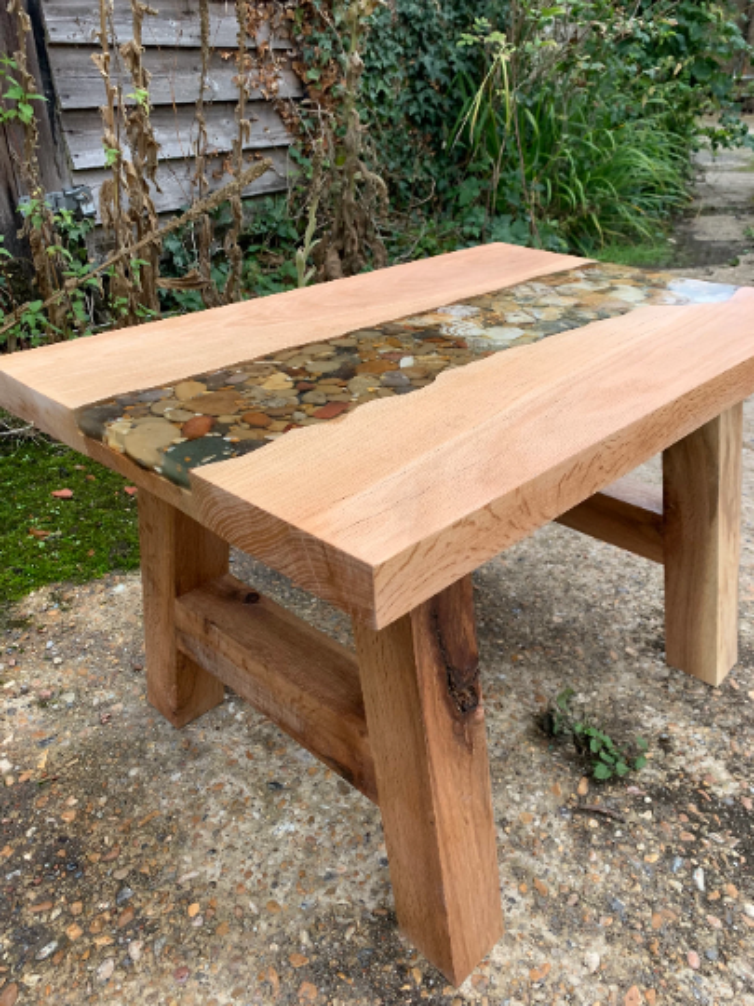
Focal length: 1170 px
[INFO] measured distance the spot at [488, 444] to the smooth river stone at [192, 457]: 0.27 metres.
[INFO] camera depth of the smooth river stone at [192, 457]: 1.06 metres.
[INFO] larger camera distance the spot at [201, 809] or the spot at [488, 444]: The spot at [201, 809].
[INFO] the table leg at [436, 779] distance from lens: 1.14 metres.
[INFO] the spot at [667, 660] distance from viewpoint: 1.68 metres.
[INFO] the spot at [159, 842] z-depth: 1.38 metres.
